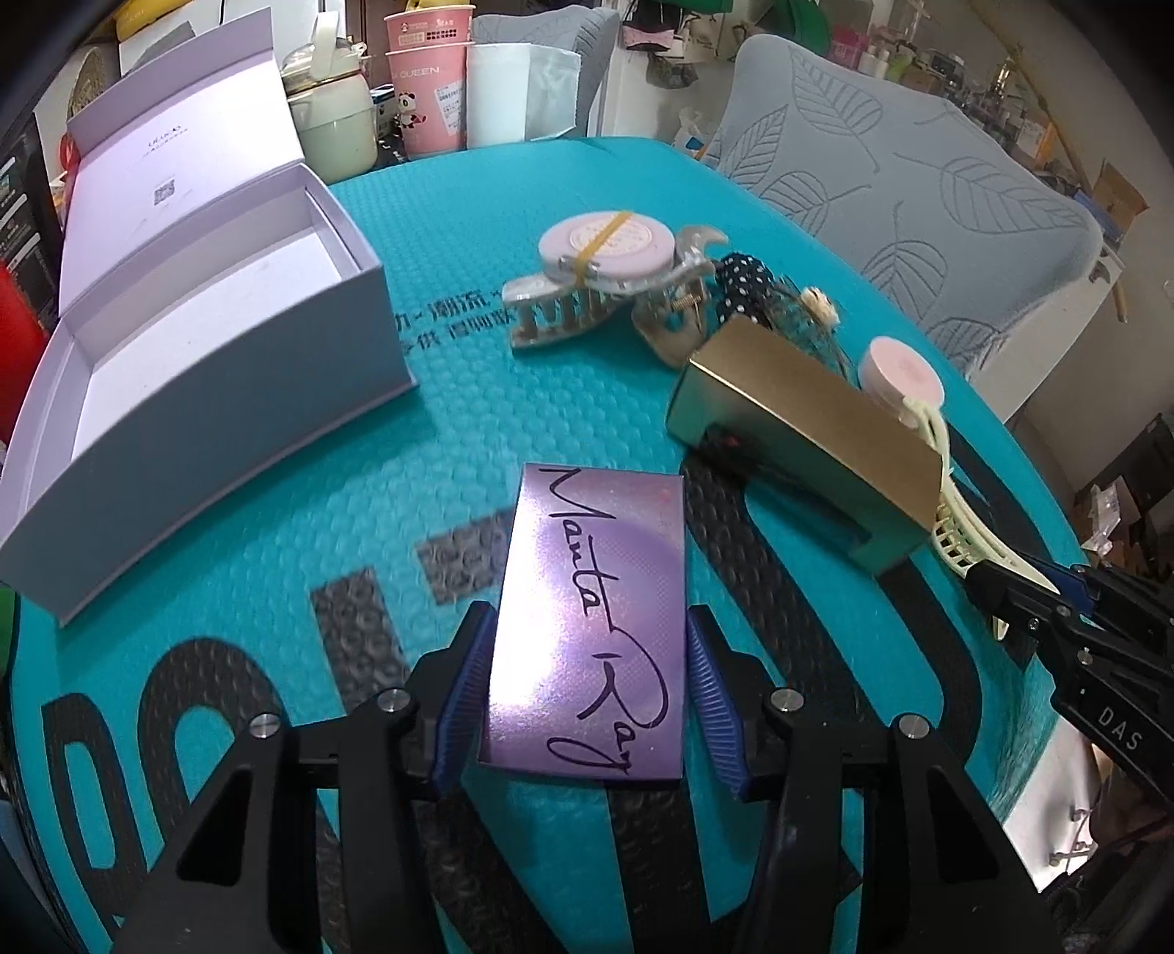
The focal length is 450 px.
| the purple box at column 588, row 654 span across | 5 centimeters |
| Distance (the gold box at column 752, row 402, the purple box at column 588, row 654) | 9 centimeters |
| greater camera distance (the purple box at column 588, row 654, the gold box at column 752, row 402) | the gold box |
